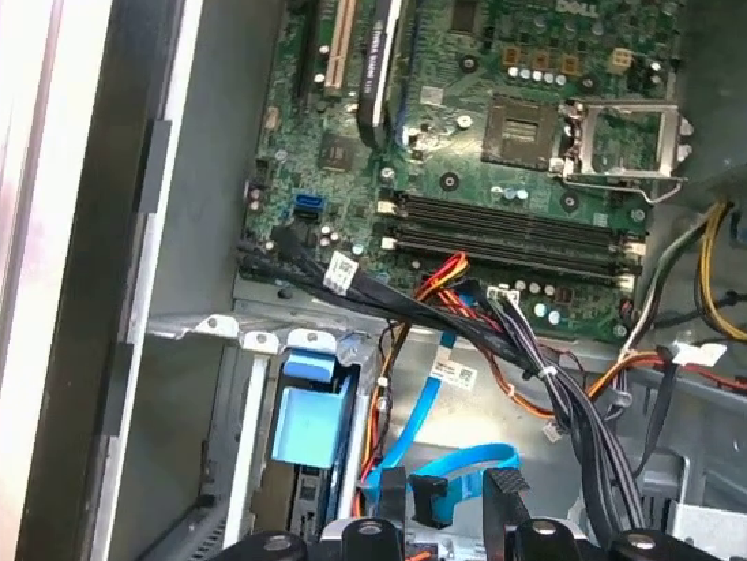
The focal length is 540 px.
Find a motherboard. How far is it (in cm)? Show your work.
Pixel: (472, 104)
Endpoints: (270, 76), (674, 154)
Size in the image = √((674 − 270)² + (154 − 76)²) = 411 px
Actual size ≈ 24.6 cm
Distance = focal length × actual size ÷ size in the image = 540 × 24.6 ÷ 411 = 32.3 cm
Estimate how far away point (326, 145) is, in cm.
33.2
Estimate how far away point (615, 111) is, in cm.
33.2
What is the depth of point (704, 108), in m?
0.298
